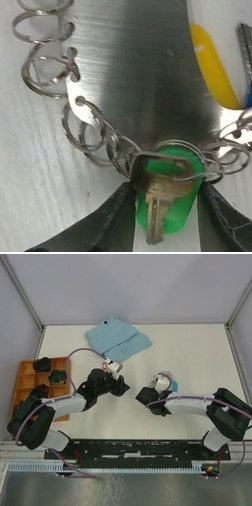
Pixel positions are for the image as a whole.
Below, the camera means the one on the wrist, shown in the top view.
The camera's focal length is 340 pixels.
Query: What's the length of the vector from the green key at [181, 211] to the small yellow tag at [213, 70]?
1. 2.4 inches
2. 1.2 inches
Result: 1.
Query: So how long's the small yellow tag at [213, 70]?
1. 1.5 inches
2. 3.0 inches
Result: 1.
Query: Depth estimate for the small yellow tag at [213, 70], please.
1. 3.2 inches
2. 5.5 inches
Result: 2.
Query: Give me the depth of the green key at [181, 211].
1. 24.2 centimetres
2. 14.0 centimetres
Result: 2.
